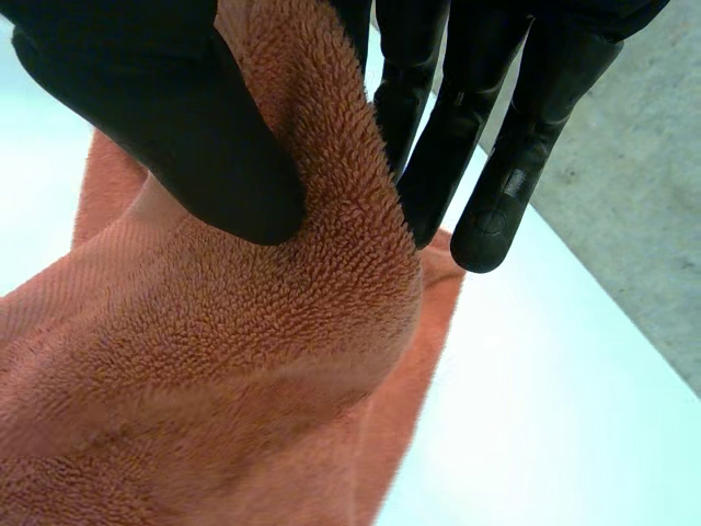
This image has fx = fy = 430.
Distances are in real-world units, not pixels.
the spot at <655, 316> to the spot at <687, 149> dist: 242 mm
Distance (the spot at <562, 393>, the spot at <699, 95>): 444 mm
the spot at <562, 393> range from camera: 427 mm
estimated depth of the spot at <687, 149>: 576 mm
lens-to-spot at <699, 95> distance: 557 mm
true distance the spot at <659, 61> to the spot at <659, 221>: 217 mm
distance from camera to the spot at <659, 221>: 612 mm
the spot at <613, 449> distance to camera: 417 mm
